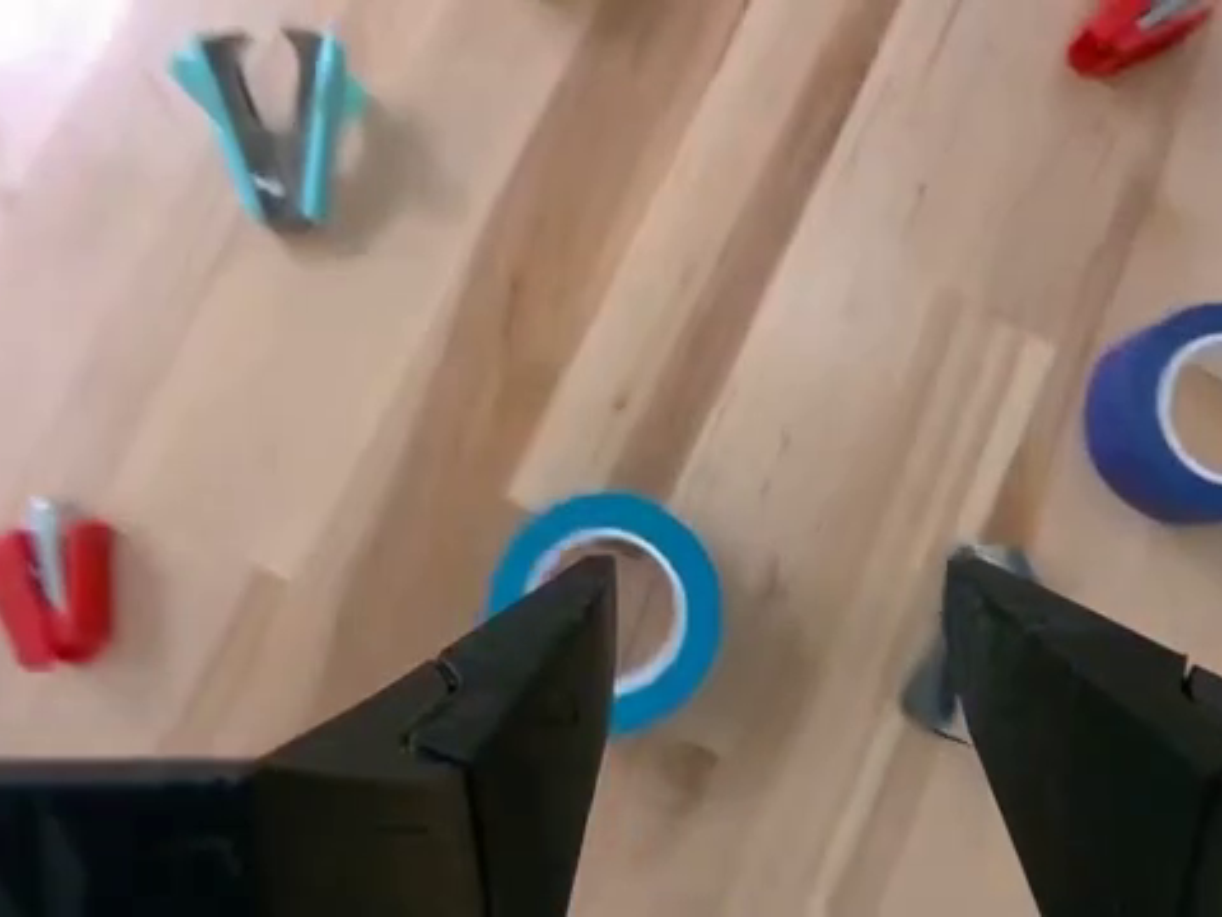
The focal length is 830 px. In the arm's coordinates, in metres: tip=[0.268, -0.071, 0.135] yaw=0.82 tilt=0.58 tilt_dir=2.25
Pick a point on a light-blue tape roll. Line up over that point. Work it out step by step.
Light-blue tape roll: pixel (696, 612)
Going straight down, the gripper lands at: (712, 631)
Error right in the picture ≈ -0.004 m
Error up in the picture ≈ 0.006 m
Picture right, in the arm's axes = (cos(yaw), sin(yaw)) = (cos(0.82), sin(0.82)) = (0.682, 0.731)
Picture up, in the arm's axes = (-sin(yaw), cos(yaw)) = (-0.731, 0.682)
Move = error right × picture right + error up × picture up = -0.004 × (0.682, 0.731) + 0.006 × (-0.731, 0.682) = (-0.007, 0.001) m
Goal = tip + move = (0.268, -0.071) + (-0.007, 0.001) = (0.261, -0.070) m
Distance to move = √((-0.007)² + 0.001²) = 0.007 m
Already lined up (within 0.02 m)? 0.007 < 0.02, so yes
